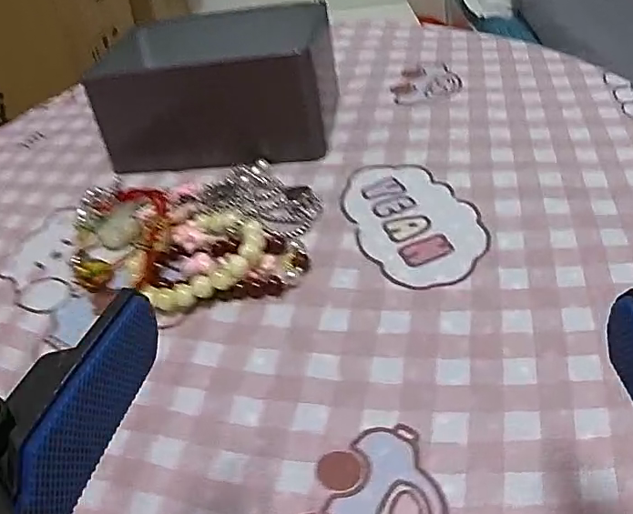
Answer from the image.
Question: Is the spot at [378, 392] nearer the camera than the spot at [457, 154] is? (Y/N)
Answer: Y.

Question: What's the distance to the spot at [394, 157] from the camera position (inches)?
Answer: 12 inches.

Question: The spot at [261, 13] and the spot at [83, 279]: which of them is farther from the lens?
Answer: The spot at [261, 13].

Question: How much distance separates the camera from the spot at [309, 55] (inches)?
Answer: 11 inches.

Question: distance from camera to the spot at [50, 454] (inches)?
Answer: 3 inches.

